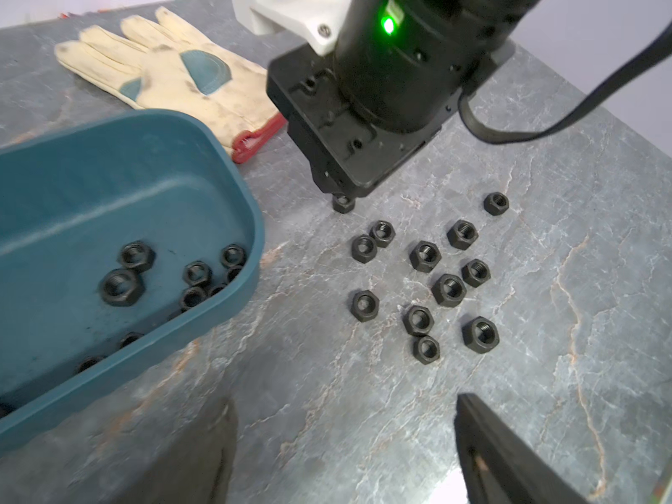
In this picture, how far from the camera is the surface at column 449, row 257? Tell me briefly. 26.6 centimeters.
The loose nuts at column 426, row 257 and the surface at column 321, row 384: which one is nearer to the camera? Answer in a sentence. The surface at column 321, row 384 sits closer.
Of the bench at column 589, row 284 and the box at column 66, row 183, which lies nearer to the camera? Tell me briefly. The box, it seems.
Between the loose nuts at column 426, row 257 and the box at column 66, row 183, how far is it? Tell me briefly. Roughly 29.5 centimeters.
